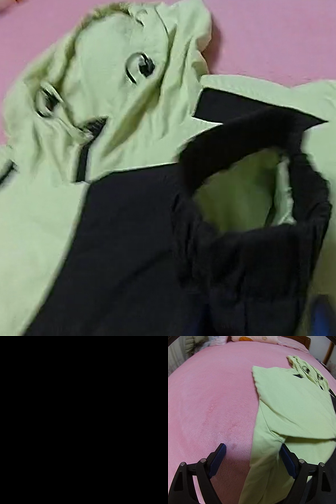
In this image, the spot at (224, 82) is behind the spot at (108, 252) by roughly 3.0 in.
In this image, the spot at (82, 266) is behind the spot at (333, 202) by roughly 1.0 in.
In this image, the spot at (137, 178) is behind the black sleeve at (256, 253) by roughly 4.7 in.
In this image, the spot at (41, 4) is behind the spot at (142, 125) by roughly 24.3 in.
